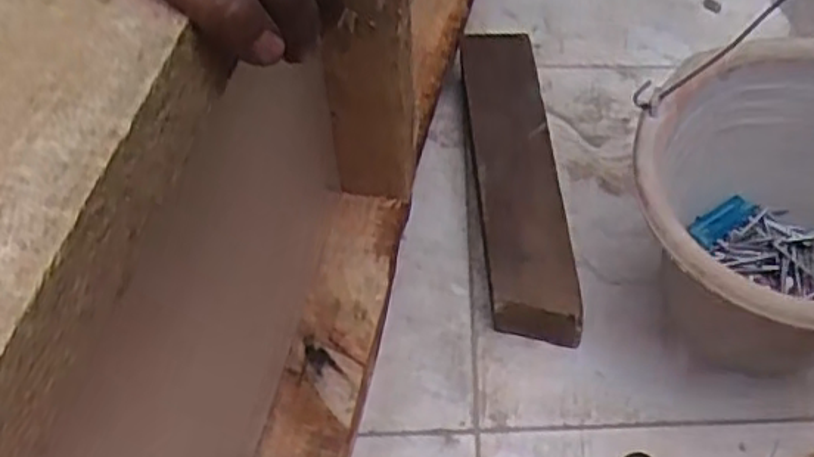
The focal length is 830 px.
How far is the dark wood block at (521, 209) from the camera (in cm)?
71.0
